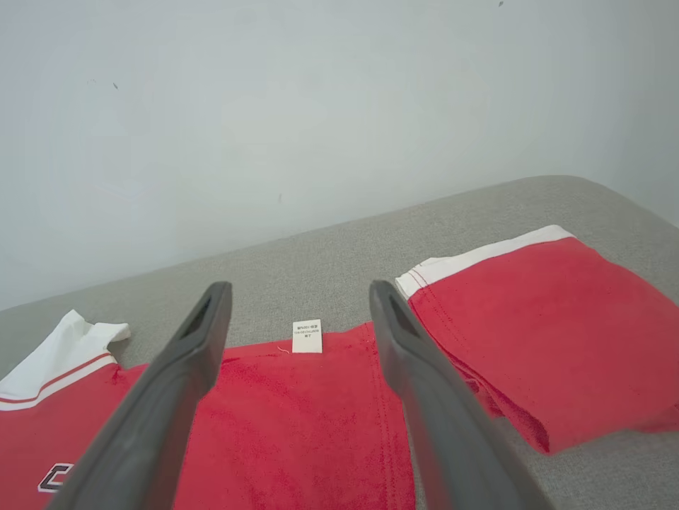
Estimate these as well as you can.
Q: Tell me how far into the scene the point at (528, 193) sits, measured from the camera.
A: Roughly 46.7 cm from the viewpoint.
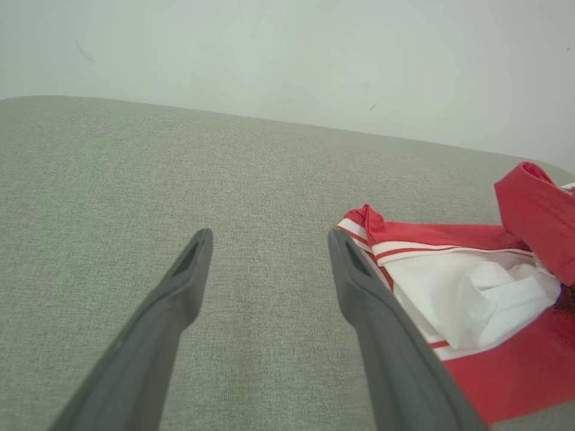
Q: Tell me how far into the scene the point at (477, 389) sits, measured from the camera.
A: Roughly 19.1 cm from the viewpoint.
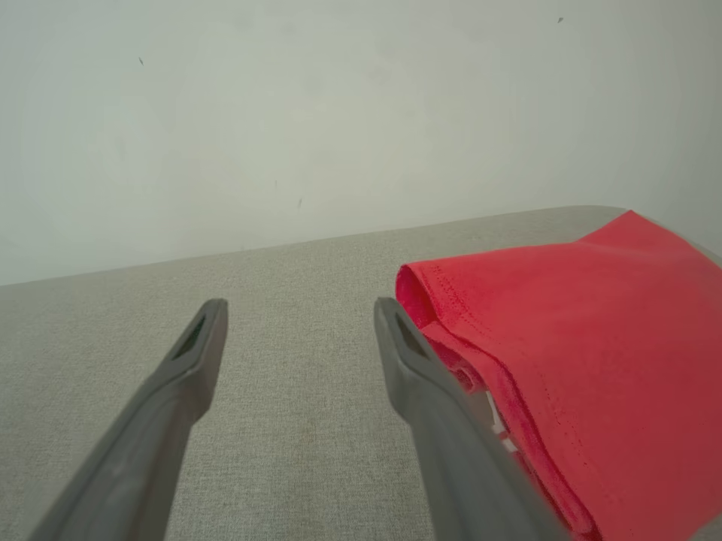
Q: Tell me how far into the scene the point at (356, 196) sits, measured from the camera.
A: Roughly 60.6 cm from the viewpoint.
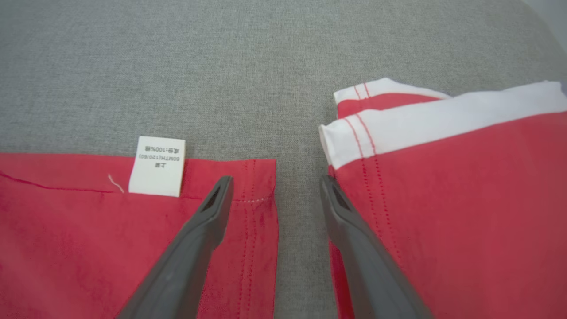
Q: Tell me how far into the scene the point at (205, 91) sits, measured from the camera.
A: Roughly 15.0 cm from the viewpoint.
